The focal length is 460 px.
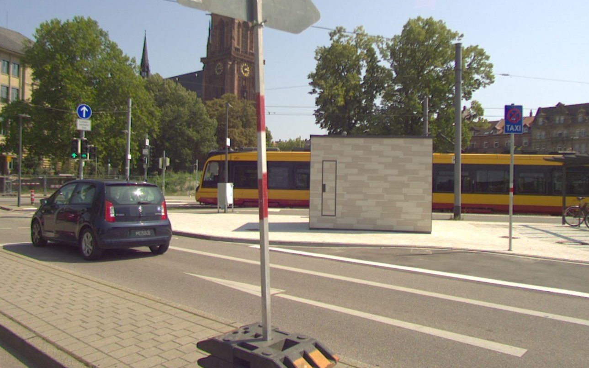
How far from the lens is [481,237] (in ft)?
47.6

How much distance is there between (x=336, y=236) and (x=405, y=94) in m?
45.8

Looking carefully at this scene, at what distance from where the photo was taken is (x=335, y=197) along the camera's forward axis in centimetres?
1403

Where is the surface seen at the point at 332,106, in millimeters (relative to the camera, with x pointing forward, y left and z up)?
(56761, -4735, 9414)

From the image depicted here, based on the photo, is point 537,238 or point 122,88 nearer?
point 537,238

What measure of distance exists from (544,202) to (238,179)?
17.0 metres

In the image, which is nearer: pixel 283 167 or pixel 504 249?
pixel 504 249

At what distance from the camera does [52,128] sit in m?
51.5

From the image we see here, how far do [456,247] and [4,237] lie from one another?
1173 centimetres

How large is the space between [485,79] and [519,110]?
153ft

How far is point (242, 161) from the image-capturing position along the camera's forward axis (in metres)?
26.0

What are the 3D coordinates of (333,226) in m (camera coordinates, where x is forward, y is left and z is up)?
(14.05, -1.18, -1.27)

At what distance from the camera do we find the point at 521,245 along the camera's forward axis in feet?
40.6

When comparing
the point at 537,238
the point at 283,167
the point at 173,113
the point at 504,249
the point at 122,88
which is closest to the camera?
the point at 504,249

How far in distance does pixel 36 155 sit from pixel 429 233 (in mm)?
58533

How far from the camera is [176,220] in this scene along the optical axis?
8.04 m

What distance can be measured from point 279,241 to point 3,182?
5285 centimetres

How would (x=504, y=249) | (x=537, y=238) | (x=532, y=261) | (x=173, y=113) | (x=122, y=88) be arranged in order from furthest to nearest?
(x=173, y=113) > (x=122, y=88) > (x=537, y=238) > (x=504, y=249) > (x=532, y=261)

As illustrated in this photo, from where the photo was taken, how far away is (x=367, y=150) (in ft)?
45.8

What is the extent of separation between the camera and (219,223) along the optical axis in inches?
650

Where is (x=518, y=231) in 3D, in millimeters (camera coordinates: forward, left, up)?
(15908, -7616, -1546)

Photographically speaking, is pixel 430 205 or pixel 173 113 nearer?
pixel 430 205

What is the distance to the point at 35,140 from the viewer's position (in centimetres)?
5345
